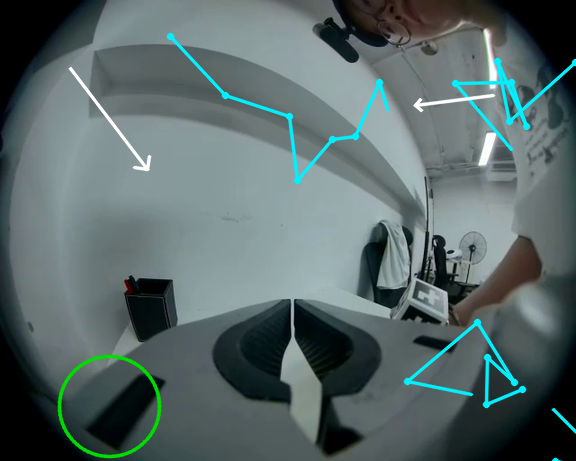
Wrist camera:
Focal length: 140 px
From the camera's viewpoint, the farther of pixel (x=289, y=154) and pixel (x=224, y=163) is pixel (x=289, y=154).
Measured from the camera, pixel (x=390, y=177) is thirty-two inches away.
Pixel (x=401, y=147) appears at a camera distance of thirty-three inches.
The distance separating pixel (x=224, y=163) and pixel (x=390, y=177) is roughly forty-one inches.
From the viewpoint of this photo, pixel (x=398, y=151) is thirty-one inches away.
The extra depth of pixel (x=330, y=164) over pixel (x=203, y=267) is eleven inches.
